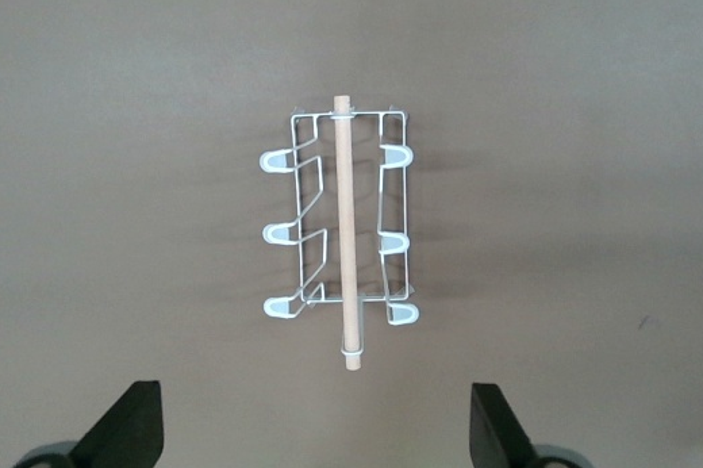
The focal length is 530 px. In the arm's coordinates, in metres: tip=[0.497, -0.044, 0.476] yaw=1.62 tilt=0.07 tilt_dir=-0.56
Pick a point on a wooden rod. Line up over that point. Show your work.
Wooden rod: pixel (352, 340)
Where the gripper would land: (351, 237)
Gap right in the picture ≈ -0.002 m
Gap up in the picture ≈ -0.096 m
Picture right, in the arm's axes = (cos(yaw), sin(yaw)) = (cos(1.62), sin(1.62)) = (-0.049, 0.999)
Picture up, in the arm's axes = (-sin(yaw), cos(yaw)) = (-0.999, -0.049)
Move = gap right × picture right + gap up × picture up = -0.002 × (-0.049, 0.999) + (-0.096) × (-0.999, -0.049) = (0.096, 0.003) m
New position = tip + move = (0.497, -0.044) + (0.096, 0.003) = (0.593, -0.041) m
Distance to move = √(0.096² + 0.003²) = 0.096 m
Already lined up (within 0.02 m)? 0.096 ≥ 0.02, so no
